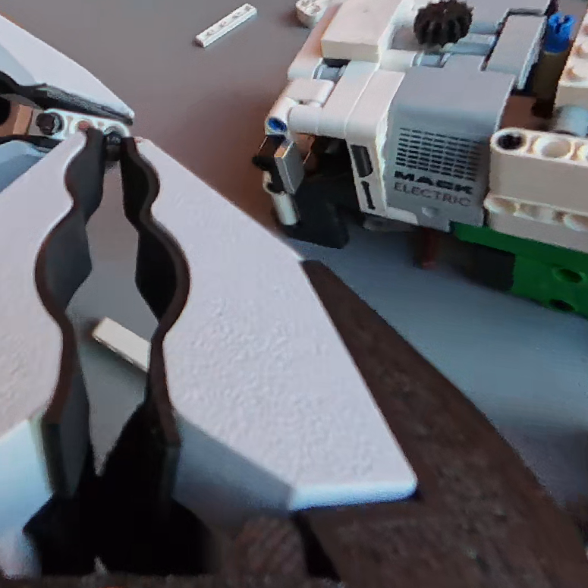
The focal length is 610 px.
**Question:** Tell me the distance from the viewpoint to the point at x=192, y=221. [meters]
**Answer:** 0.102 m

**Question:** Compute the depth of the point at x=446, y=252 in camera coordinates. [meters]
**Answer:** 0.213 m

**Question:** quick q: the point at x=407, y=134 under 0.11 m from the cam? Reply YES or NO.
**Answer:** NO

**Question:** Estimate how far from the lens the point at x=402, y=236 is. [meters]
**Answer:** 0.220 m

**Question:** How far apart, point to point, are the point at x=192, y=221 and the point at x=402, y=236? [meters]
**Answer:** 0.128 m

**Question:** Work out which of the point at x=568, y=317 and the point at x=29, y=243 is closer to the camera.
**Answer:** the point at x=29, y=243

